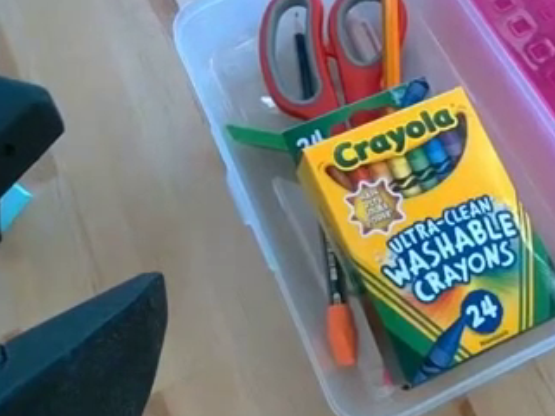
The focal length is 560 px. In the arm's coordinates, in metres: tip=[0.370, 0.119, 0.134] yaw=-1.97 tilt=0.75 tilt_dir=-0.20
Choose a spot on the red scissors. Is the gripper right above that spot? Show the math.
Red scissors: pixel (324, 49)
Where the gripper would land: (402, 352)
Error right in the image ≈ -0.033 m
Error up in the image ≈ 0.148 m
Image right, in the arm's axes = (cos(yaw), sin(yaw)) = (cos(-1.97), sin(-1.97)) = (-0.389, -0.921)
Image up, in the arm's axes = (-sin(yaw), cos(yaw)) = (0.921, -0.389)
Move = error right × image right + error up × image up = -0.033 × (-0.389, -0.921) + 0.148 × (0.921, -0.389) = (0.149, -0.027) m
New position = tip + move = (0.370, 0.119) + (0.149, -0.027) = (0.519, 0.092) m
Length of the move = √(0.149² + (-0.027)²) = 0.151 m
Lined up (within 0.02 m)? 0.151 ≥ 0.02, so no
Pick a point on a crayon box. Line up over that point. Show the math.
Crayon box: pixel (429, 239)
Where the gripper would land: (402, 352)
Error right in the image ≈ 0.012 m
Error up in the image ≈ 0.040 m
Image right, in the arm's axes = (cos(yaw), sin(yaw)) = (cos(-1.97), sin(-1.97)) = (-0.389, -0.921)
Image up, in the arm's axes = (-sin(yaw), cos(yaw)) = (0.921, -0.389)
Move = error right × image right + error up × image up = 0.012 × (-0.389, -0.921) + 0.040 × (0.921, -0.389) = (0.032, -0.027) m
New position = tip + move = (0.370, 0.119) + (0.032, -0.027) = (0.402, 0.092) m
Length of the move = √(0.032² + (-0.027)²) = 0.042 m
Lined up before the move (within 0.02 m)? 0.042 ≥ 0.02, so no
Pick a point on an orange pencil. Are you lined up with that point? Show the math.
Orange pencil: pixel (389, 14)
Where the gripper would land: (402, 352)
Error right in the image ≈ 0.000 m
Error up in the image ≈ 0.159 m
Image right, in the arm's axes = (cos(yaw), sin(yaw)) = (cos(-1.97), sin(-1.97)) = (-0.389, -0.921)
Image up, in the arm's axes = (-sin(yaw), cos(yaw)) = (0.921, -0.389)
Move = error right × image right + error up × image up = 0.000 × (-0.389, -0.921) + 0.159 × (0.921, -0.389) = (0.146, -0.062) m
New position = tip + move = (0.370, 0.119) + (0.146, -0.062) = (0.516, 0.057) m
Length of the move = √(0.146² + (-0.062)²) = 0.159 m
Lined up (within 0.02 m)? 0.159 ≥ 0.02, so no
